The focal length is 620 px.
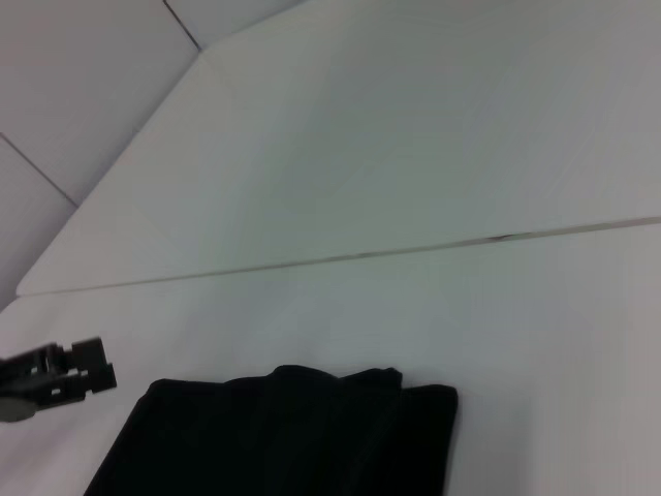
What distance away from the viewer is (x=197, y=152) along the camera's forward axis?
2.814 ft

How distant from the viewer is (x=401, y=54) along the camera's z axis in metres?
0.719

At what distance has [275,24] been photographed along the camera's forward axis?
3.471 feet

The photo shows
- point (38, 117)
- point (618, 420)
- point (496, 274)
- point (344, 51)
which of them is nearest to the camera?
point (618, 420)

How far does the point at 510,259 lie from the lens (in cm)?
41.1

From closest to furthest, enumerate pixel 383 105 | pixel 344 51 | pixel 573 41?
pixel 573 41, pixel 383 105, pixel 344 51

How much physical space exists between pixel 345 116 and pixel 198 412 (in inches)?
14.37

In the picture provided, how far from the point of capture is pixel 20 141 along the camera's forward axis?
0.937 metres

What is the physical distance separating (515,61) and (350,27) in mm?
350

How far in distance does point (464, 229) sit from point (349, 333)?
11.2 centimetres

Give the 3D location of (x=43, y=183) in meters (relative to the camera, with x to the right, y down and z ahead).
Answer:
(-0.446, -0.101, 0.963)

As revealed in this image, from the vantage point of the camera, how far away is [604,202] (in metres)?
0.402

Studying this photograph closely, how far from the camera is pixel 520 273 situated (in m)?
0.399

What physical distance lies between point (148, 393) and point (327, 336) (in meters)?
0.169

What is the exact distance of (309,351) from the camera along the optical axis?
17.90 inches

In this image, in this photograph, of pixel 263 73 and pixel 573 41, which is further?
pixel 263 73

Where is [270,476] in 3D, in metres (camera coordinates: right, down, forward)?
(-0.041, 0.139, 0.385)

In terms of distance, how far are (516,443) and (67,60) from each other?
933mm

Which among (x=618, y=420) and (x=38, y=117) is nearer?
(x=618, y=420)

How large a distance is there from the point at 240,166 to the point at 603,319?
0.500m

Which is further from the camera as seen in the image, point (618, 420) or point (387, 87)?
point (387, 87)

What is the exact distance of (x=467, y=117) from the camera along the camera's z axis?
1.825 ft

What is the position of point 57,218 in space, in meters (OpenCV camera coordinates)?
(-0.433, -0.048, 0.979)
